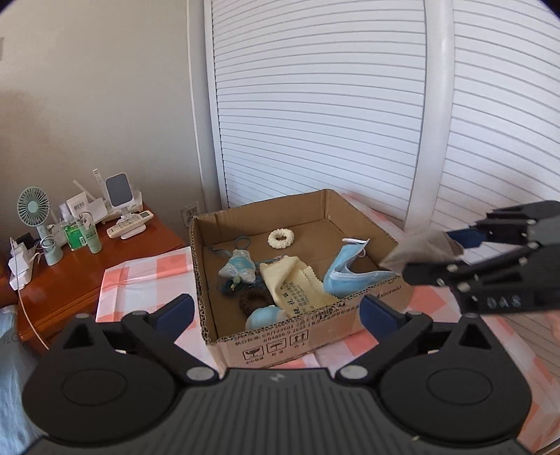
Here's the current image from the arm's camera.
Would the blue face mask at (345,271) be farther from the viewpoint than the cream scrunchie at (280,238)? Nope.
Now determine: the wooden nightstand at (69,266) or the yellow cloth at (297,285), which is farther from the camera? The wooden nightstand.
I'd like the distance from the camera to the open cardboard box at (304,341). 10.2 inches.
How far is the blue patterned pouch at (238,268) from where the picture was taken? 13.3 inches.
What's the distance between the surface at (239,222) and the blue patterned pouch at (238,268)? 5.0 inches.
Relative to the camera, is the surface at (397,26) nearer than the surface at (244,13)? Yep.
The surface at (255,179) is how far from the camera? 34.2 inches.
